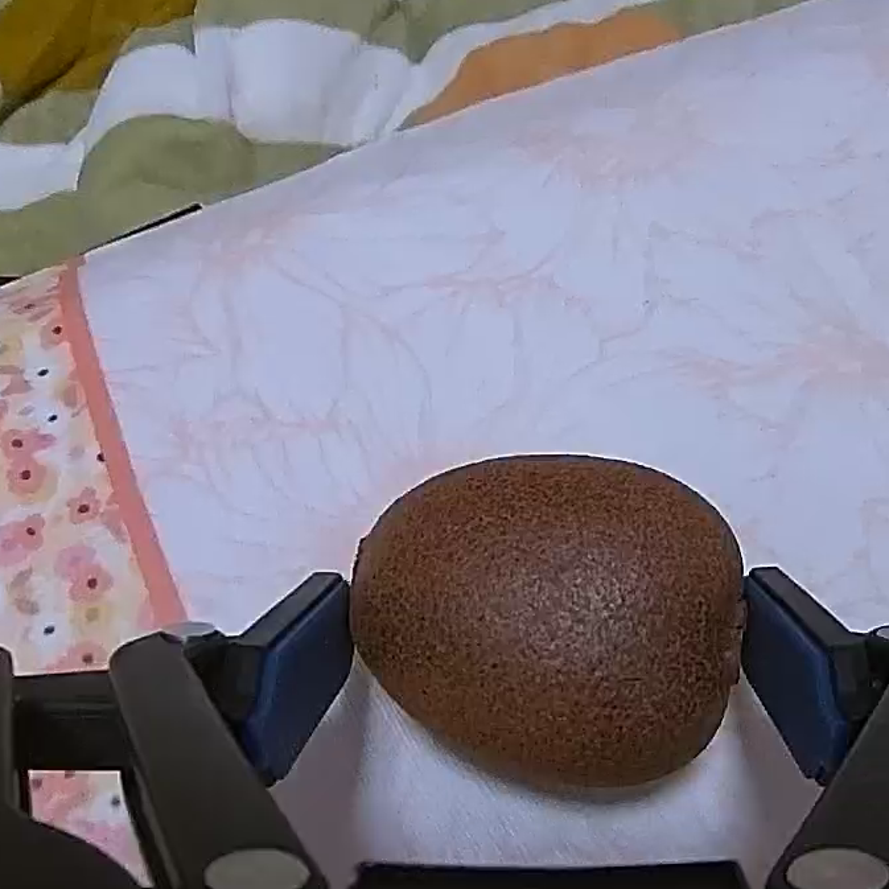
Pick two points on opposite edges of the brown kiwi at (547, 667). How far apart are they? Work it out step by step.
Real span ≈ 5.3 cm
Endpoints: (547, 455), (547, 791)
Span in pixels = 791 − 455 = 336 px
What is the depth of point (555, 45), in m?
0.52
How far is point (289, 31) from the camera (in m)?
0.49
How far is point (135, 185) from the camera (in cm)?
42.6
